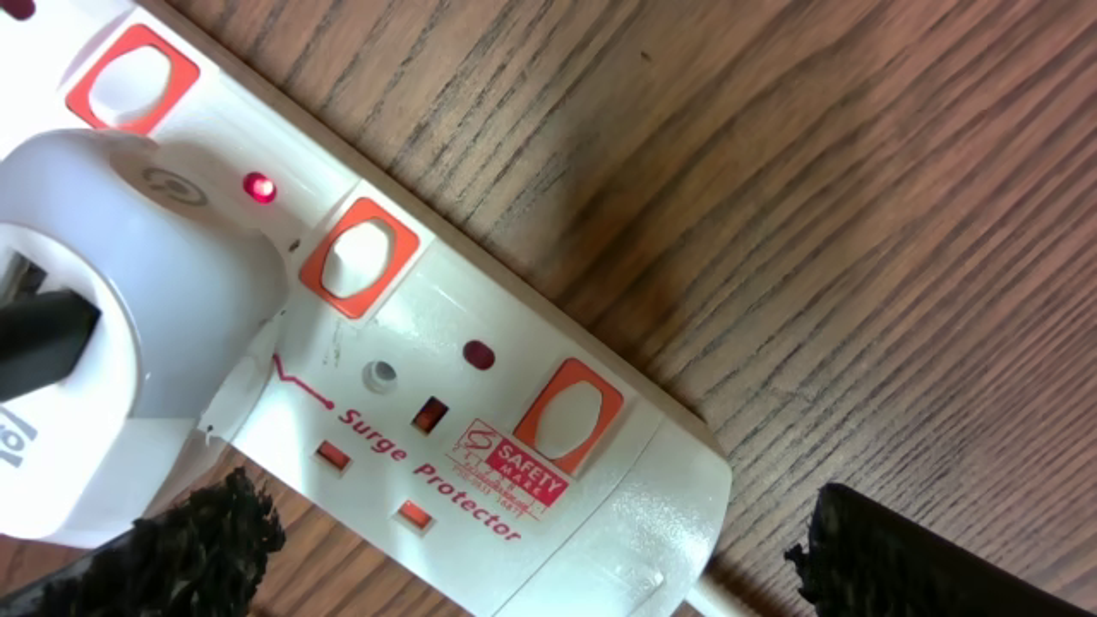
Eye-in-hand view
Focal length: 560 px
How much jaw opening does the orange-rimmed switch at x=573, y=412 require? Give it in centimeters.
I'd estimate 1.6 centimeters.
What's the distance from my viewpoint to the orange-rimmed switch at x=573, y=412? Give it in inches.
4.6 inches from the camera.
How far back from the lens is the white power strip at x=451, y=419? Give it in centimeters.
11.8 centimeters.
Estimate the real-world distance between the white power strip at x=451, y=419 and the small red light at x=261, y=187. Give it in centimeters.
Roughly 6.0 centimeters in a straight line.
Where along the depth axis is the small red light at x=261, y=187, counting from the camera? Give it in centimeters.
Roughly 11.0 centimeters.
